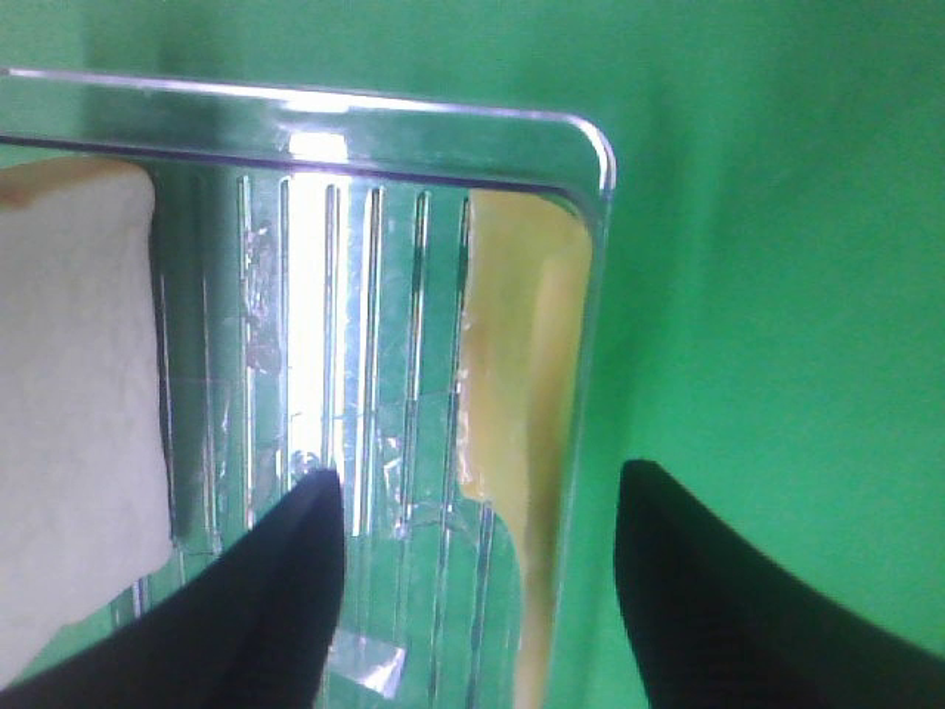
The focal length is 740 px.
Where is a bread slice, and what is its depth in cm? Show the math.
Pixel: (83, 473)
Edges: (84, 158), (84, 615)
Size in pixels = 615 − 158 = 457 px
Actual size ≈ 10.1 cm
Depth = focal length × actual size / size in pixels = 740 × 10.1 / 457 = 16.4 cm
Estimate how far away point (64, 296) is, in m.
0.146
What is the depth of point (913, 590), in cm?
19.2
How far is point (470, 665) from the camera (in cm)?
21.4
